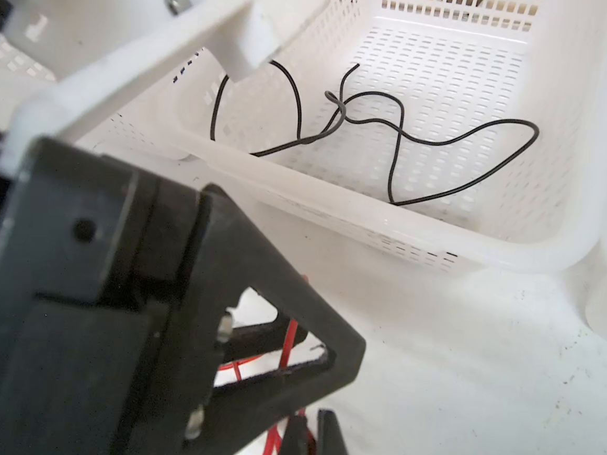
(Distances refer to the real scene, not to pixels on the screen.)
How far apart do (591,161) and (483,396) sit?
143 mm

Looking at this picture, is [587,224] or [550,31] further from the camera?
[550,31]

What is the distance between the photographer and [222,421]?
87 millimetres

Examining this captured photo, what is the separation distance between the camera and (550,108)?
258 mm

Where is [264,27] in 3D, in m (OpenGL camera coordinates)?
(-0.010, 0.047, -0.090)

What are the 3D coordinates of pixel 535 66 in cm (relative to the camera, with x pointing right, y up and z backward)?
(22.8, 14.8, -34.3)

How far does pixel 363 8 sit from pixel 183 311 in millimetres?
441

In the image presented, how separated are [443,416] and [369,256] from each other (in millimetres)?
115

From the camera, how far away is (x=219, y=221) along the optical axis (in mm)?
72

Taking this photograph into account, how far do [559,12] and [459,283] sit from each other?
10.70 inches

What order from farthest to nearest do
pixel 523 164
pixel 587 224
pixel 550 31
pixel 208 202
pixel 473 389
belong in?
1. pixel 550 31
2. pixel 523 164
3. pixel 473 389
4. pixel 587 224
5. pixel 208 202

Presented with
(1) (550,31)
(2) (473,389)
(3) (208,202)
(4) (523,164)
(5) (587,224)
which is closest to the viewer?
(3) (208,202)

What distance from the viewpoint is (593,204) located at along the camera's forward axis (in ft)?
0.53

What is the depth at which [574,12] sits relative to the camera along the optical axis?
0.30 metres

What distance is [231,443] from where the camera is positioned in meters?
0.09

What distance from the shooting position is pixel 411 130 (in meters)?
0.33

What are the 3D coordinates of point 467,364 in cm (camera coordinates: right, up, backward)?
(11.0, -8.6, -23.1)

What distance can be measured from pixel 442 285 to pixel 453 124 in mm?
155

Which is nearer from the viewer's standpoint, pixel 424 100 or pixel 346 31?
pixel 424 100

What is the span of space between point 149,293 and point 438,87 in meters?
0.36

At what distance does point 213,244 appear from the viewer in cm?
7.2

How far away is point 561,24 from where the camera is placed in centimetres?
32.2

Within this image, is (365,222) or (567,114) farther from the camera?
(567,114)
